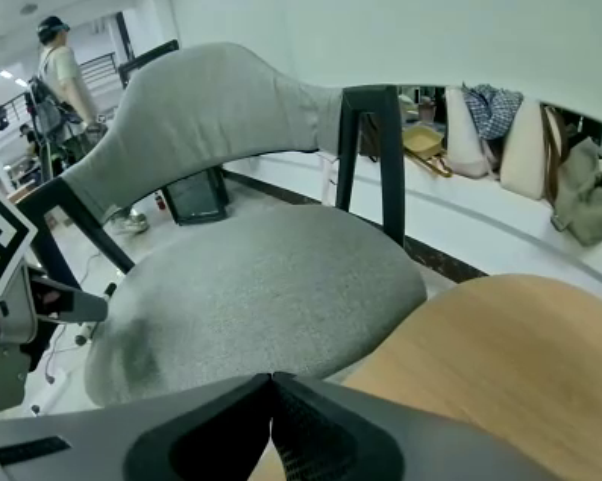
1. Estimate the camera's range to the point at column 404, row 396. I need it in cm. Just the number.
13.8
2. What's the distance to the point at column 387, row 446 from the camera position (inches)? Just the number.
1.9
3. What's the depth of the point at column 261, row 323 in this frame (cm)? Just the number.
20.8
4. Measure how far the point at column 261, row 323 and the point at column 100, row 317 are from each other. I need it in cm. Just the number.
16.7
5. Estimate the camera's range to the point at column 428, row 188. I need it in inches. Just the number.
28.1
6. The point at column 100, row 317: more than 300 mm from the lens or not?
no
